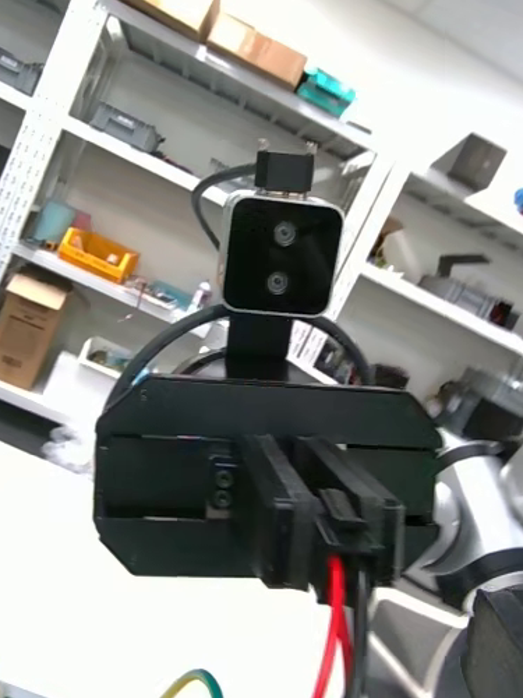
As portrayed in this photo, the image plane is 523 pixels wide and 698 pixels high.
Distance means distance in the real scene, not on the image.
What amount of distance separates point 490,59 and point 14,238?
8.005 ft

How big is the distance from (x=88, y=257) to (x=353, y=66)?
1566 mm

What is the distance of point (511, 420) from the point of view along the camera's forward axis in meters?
2.755

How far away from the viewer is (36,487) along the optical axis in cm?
82.9

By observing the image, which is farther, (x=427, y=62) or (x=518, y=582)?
(x=427, y=62)

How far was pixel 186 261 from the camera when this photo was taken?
109.07 inches

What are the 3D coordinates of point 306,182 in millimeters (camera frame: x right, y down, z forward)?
(17, -63, 208)

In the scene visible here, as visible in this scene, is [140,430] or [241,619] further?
[241,619]

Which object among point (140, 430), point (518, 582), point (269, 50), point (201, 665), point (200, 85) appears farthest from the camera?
point (200, 85)

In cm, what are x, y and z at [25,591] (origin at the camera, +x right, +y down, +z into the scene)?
(-27.1, 27.9, 60.7)

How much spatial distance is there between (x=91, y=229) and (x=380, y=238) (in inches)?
56.65

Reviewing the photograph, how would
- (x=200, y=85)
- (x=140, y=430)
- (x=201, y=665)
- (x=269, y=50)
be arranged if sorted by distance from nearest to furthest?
(x=140, y=430), (x=201, y=665), (x=269, y=50), (x=200, y=85)

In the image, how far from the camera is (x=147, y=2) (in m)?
2.099

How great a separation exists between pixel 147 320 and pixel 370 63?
164.6 centimetres

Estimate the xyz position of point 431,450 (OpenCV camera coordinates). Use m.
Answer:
(0.060, 0.036, 0.196)

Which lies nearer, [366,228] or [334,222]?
[334,222]

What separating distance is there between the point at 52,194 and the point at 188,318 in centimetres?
264.2

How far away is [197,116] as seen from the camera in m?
2.728

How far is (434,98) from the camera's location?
2733 mm

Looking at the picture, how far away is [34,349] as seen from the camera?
94.50 inches

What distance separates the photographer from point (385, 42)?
267.7 cm

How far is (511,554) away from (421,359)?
8.792 feet

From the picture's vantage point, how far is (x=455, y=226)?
9.465 feet
